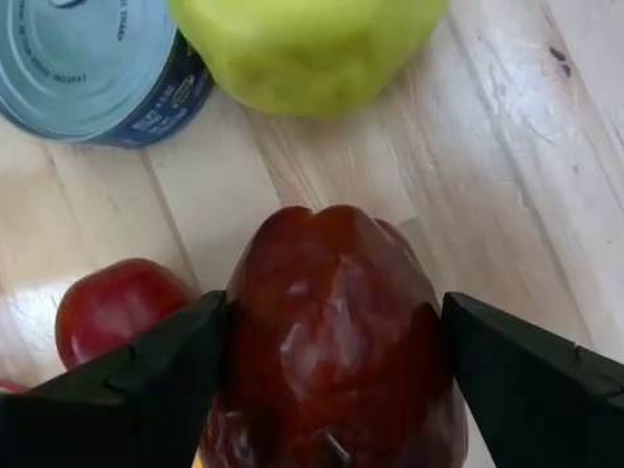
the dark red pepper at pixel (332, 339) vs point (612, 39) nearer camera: The dark red pepper at pixel (332, 339)
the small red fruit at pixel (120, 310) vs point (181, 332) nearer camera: Point (181, 332)
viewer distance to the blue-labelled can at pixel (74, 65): 139 millimetres
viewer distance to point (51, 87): 141 millimetres
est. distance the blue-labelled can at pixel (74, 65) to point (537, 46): 152 millimetres
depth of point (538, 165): 140 millimetres
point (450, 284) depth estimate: 149 millimetres
